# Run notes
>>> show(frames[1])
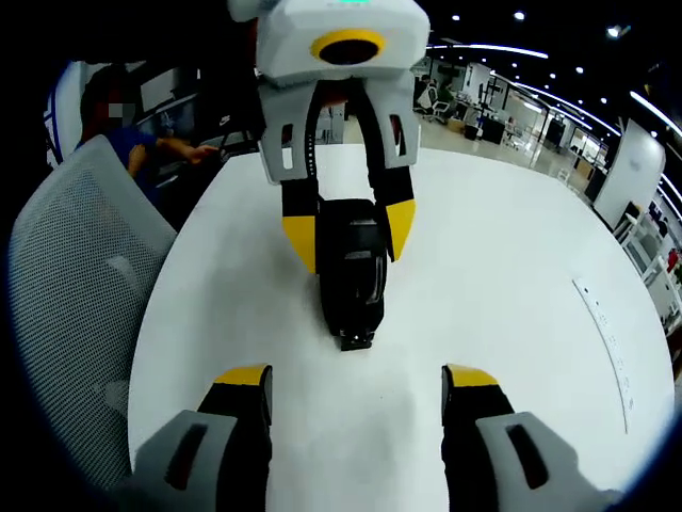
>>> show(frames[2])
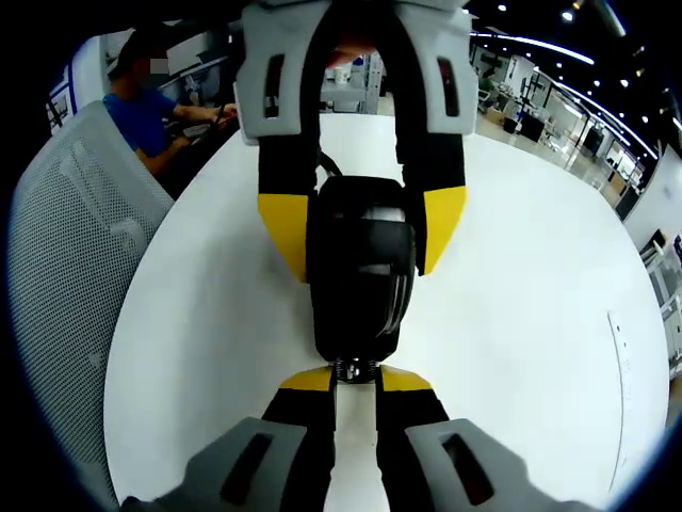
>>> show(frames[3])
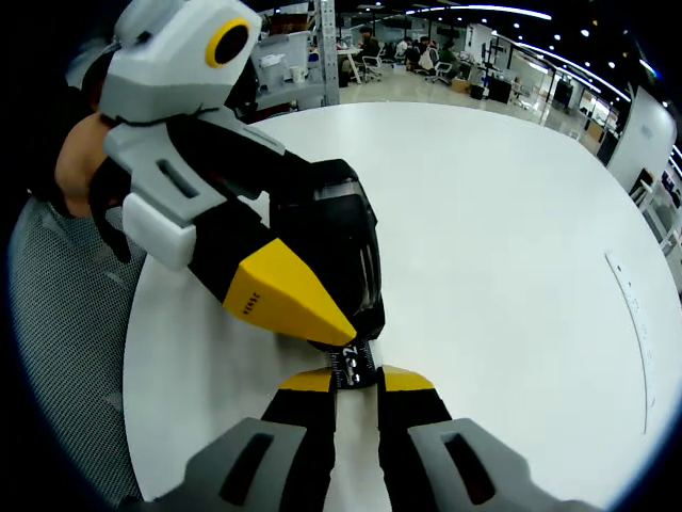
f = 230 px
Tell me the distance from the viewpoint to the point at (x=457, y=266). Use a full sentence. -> The z-distance from the camera to the point at (x=457, y=266) is 16.2cm.
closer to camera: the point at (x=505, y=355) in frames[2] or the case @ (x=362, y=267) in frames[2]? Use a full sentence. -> Of the point at (x=505, y=355) in frames[2] and the case @ (x=362, y=267) in frames[2], the shallower in depth is the case @ (x=362, y=267) in frames[2].
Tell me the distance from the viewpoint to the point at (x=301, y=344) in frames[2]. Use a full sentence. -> The point at (x=301, y=344) in frames[2] has a depth from the camera of 13.6cm.
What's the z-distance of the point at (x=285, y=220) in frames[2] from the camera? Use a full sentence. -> The image puts the point at (x=285, y=220) in frames[2] at a depth of 9.2cm.
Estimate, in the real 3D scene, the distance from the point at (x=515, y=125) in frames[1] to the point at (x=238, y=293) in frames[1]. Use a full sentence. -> The vector from the point at (x=515, y=125) in frames[1] to the point at (x=238, y=293) in frames[1] has a length of 593.4cm.
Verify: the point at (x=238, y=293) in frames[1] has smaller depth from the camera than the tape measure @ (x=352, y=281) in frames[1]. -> No.
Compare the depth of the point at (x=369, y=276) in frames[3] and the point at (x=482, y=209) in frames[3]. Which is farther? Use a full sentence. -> Given the point at (x=369, y=276) in frames[3] and the point at (x=482, y=209) in frames[3], the farther one from the lens is the point at (x=482, y=209) in frames[3].
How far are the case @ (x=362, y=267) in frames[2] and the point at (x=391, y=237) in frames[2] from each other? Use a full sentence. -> The estimated distance from the point at (x=391, y=237) in frames[2] to the case @ (x=362, y=267) in frames[2] is 1.7cm.
